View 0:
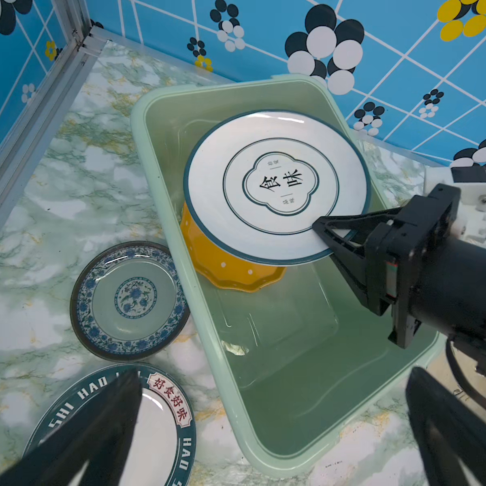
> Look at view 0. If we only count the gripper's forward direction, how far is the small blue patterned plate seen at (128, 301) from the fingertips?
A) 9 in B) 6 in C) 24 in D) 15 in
A) 9 in
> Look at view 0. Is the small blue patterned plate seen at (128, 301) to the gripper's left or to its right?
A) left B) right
A) left
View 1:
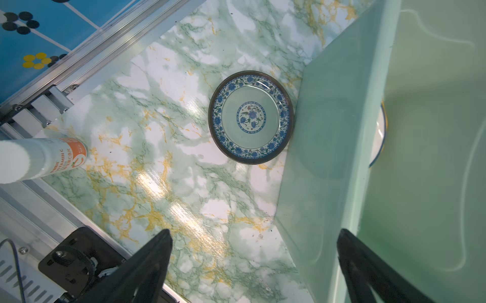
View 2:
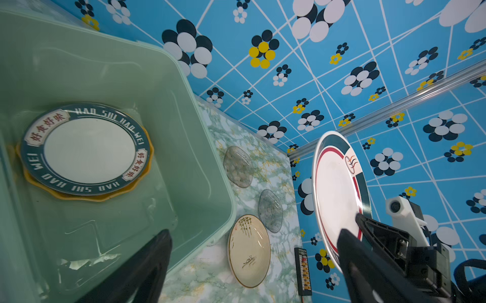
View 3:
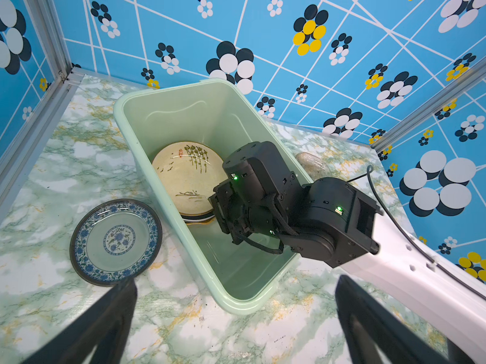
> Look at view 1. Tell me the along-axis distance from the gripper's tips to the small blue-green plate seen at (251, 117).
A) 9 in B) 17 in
A) 9 in
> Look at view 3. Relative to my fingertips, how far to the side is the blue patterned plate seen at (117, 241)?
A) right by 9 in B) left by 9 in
B) left by 9 in
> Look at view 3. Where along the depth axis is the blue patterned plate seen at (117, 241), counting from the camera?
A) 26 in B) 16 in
B) 16 in
